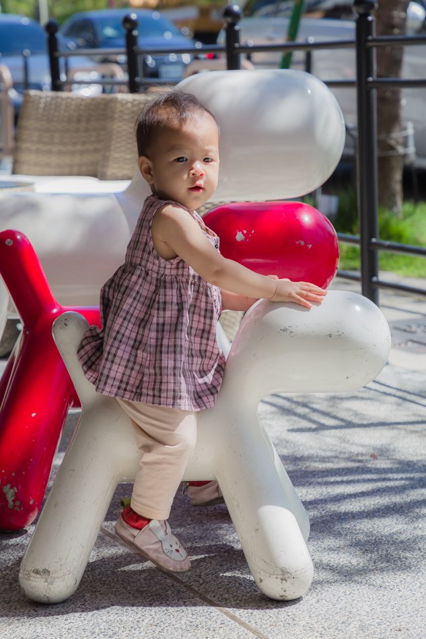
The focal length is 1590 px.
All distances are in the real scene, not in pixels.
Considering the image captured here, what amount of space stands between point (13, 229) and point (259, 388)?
54.7 inches

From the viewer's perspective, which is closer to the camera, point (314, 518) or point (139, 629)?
point (139, 629)

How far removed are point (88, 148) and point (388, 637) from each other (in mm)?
6381

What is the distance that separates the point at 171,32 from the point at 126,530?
21.2m

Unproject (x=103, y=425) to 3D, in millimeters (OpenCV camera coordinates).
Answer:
(-242, 236, 3524)

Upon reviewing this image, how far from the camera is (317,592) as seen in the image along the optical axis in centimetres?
346

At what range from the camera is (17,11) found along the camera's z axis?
53.8 metres

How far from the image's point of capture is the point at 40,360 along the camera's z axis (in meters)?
4.11

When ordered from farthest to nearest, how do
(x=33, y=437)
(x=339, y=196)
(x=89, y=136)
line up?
(x=339, y=196), (x=89, y=136), (x=33, y=437)

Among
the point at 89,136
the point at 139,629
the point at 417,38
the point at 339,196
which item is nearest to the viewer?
the point at 139,629

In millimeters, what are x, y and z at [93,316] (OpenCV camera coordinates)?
(-316, -8, 4179)

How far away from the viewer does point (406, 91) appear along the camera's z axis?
1289cm

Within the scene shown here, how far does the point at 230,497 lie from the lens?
3482mm

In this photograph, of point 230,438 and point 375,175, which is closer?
point 230,438

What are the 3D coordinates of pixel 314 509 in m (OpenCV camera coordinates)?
(0.27, 0.51, 4.24)

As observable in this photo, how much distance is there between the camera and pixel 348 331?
333 cm

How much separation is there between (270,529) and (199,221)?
28.1 inches

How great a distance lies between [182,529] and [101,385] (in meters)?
0.76

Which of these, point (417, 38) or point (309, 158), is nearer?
point (309, 158)

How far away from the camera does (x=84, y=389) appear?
11.8ft

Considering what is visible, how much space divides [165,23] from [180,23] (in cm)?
1678

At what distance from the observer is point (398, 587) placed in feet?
11.3

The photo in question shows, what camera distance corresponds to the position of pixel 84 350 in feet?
11.7
